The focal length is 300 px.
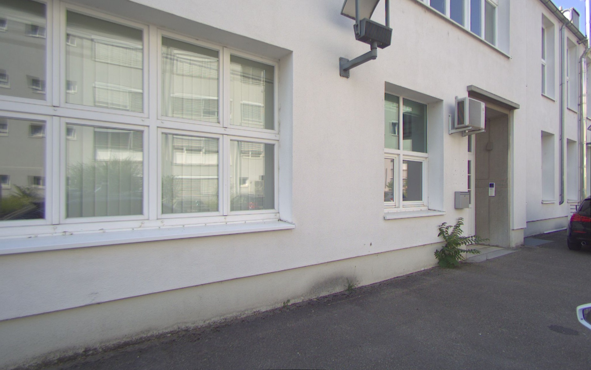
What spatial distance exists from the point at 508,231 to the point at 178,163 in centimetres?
816

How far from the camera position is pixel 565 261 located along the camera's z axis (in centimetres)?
646

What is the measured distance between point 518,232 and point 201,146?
8.54 metres

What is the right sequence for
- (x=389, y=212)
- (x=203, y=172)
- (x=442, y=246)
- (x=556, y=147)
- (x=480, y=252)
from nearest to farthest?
1. (x=203, y=172)
2. (x=389, y=212)
3. (x=442, y=246)
4. (x=480, y=252)
5. (x=556, y=147)

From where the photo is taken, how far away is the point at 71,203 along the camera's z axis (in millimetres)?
3073

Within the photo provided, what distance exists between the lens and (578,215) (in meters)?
7.35

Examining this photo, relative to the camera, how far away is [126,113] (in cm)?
308

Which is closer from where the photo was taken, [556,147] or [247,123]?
[247,123]

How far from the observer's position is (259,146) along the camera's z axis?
14.4ft

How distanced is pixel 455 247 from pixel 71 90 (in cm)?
665

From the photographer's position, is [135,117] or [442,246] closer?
[135,117]

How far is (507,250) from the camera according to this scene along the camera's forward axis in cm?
728

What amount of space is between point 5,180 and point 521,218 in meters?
15.6

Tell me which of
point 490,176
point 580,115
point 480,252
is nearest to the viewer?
point 480,252

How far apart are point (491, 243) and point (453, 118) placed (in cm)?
411

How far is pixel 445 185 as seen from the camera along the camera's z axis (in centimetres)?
597

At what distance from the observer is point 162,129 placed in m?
3.28

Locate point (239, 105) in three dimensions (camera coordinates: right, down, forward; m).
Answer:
(-0.79, -1.07, 4.15)

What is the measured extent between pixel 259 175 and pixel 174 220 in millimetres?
1408

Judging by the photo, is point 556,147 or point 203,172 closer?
point 203,172

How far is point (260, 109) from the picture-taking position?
435 cm

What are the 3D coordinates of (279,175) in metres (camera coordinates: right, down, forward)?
(-0.24, -0.15, 4.00)

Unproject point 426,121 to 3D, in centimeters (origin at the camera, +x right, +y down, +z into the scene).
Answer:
(258, -127, 610)
